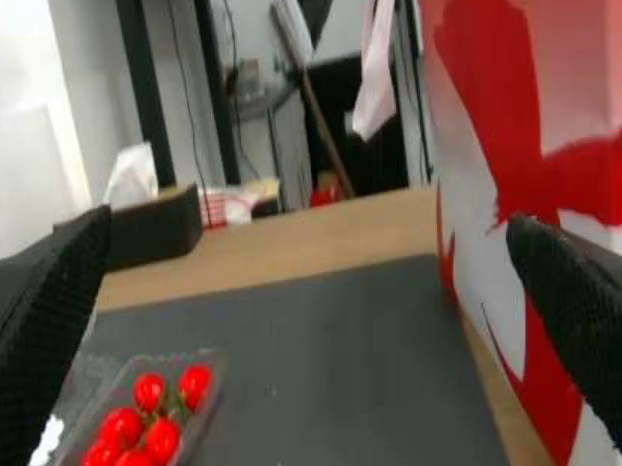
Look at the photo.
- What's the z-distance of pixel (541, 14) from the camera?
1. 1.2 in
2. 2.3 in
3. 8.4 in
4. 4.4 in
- 3
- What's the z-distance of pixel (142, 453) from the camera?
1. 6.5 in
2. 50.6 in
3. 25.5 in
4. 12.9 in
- 4
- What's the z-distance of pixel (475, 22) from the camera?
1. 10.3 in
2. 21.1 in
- 1
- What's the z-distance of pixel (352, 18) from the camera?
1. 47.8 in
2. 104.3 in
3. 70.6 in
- 2
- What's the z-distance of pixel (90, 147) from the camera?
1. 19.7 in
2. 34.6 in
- 2
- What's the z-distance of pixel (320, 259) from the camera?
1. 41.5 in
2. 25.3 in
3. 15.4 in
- 2
